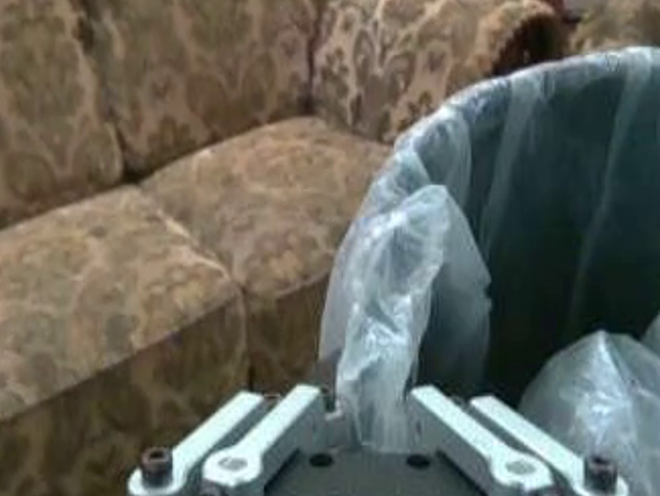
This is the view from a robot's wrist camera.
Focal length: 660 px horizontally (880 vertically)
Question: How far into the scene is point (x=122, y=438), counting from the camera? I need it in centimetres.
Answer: 108.4 cm

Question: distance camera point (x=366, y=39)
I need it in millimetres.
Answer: 1687 mm

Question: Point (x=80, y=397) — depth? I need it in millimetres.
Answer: 1030 mm

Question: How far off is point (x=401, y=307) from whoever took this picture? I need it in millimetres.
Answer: 208 mm

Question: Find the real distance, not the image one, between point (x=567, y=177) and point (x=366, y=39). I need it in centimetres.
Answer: 144.9 cm

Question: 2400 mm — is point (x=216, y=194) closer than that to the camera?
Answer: Yep

